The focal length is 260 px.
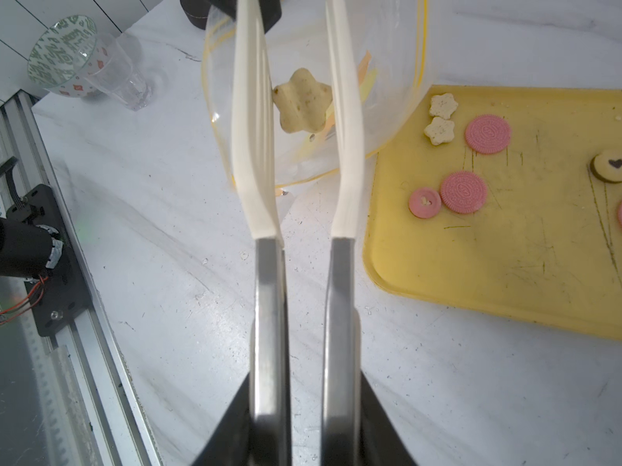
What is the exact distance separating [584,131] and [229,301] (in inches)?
15.70

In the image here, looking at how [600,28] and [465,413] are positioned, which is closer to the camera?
[465,413]

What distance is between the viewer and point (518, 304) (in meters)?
0.239

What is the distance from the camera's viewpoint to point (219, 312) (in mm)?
283

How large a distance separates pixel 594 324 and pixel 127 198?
19.85 inches

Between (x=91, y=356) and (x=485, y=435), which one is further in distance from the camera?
(x=91, y=356)

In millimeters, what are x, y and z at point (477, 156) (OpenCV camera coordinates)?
(175, -75, 278)

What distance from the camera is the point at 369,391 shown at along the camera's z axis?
0.222 feet

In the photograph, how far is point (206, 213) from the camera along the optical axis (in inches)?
12.27

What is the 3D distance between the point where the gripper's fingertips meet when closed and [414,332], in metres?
0.186

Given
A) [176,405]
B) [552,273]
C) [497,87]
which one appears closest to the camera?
[552,273]

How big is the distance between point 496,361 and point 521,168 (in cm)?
17.7

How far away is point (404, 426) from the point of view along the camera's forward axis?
0.231 meters

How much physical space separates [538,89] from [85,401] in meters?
0.579

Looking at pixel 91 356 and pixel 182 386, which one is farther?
pixel 91 356

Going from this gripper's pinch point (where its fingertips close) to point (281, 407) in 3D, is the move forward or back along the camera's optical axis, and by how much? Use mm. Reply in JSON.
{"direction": "back", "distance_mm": 36}

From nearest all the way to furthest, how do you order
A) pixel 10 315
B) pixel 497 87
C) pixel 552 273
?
pixel 552 273
pixel 497 87
pixel 10 315

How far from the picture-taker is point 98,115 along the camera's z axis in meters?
0.381

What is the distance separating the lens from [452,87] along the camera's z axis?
11.78 inches

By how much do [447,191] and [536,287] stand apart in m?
0.112

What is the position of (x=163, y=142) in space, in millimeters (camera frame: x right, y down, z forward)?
(-200, -113, 348)

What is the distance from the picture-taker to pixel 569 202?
0.833 feet

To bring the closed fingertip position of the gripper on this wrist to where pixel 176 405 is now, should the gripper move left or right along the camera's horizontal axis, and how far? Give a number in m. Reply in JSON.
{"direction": "left", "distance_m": 0.137}

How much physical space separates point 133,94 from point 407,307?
42.8 centimetres

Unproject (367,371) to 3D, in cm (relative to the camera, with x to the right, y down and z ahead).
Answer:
(5.3, 12.1, 24.7)

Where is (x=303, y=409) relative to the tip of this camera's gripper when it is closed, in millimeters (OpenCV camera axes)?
(-6, 105, 152)

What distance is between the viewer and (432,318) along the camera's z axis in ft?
0.817
